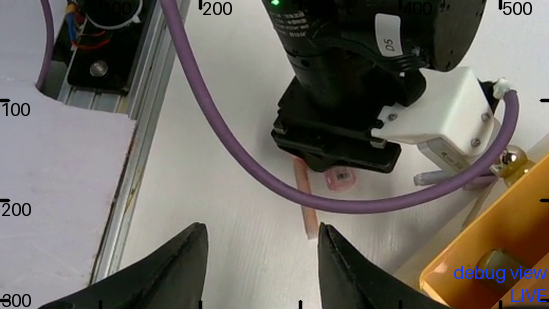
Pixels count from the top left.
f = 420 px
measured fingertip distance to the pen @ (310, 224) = 10.1 in
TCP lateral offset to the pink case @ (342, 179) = right by 2.6 in
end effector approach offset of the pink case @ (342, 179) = 7.1 in
